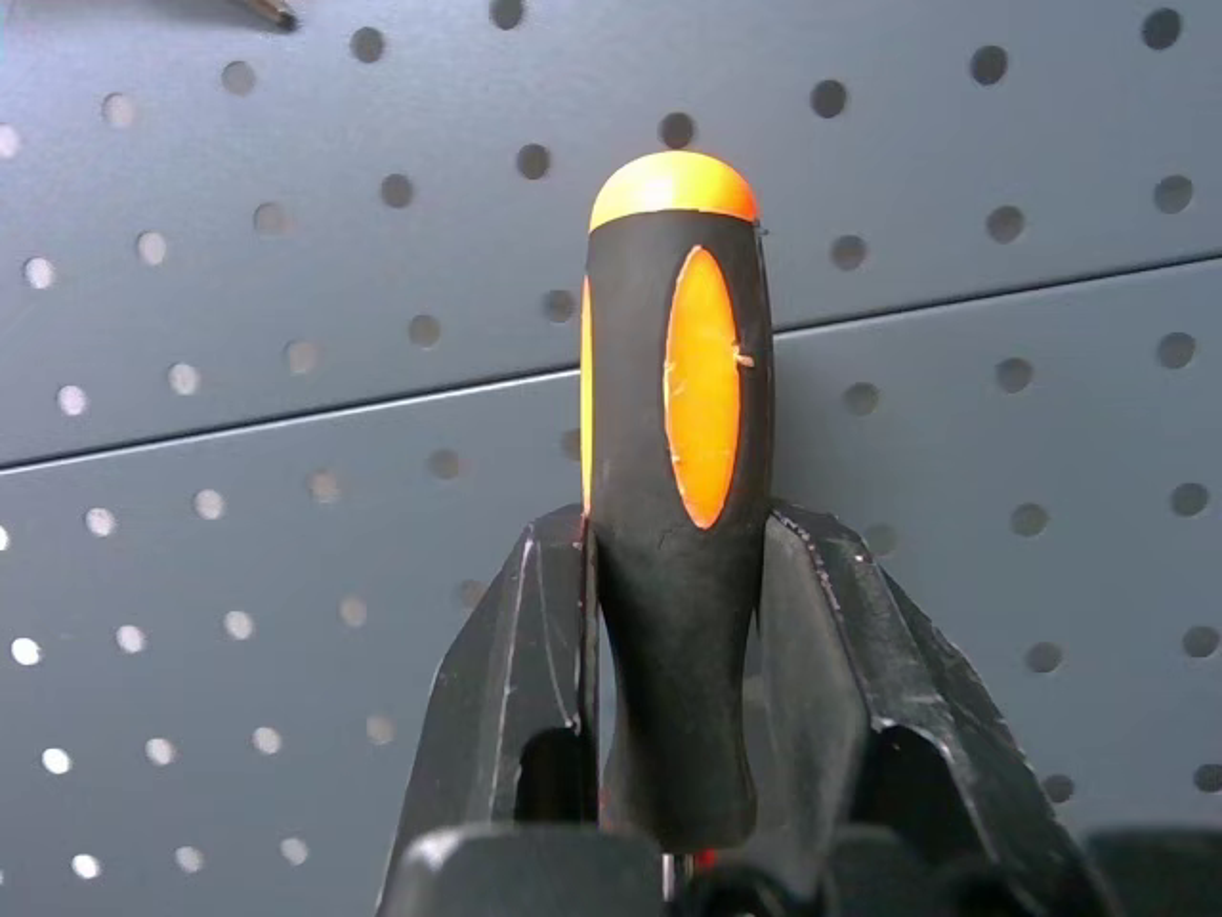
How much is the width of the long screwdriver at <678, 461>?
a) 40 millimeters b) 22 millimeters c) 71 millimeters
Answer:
b
